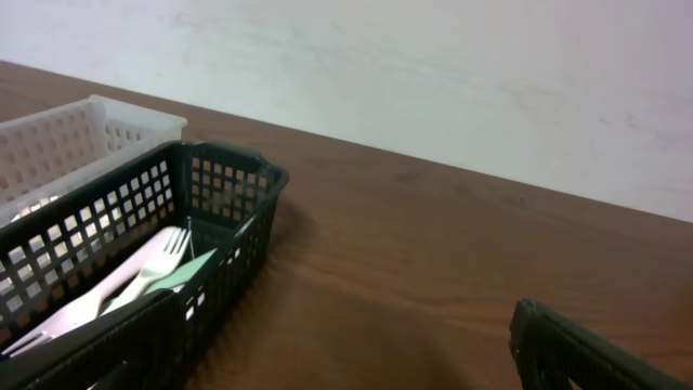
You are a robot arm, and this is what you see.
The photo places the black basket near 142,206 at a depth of 319 mm.
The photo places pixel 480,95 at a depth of 546 mm.
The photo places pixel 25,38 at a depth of 650 mm.
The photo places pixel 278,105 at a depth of 616 mm.
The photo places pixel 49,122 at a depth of 335 mm.
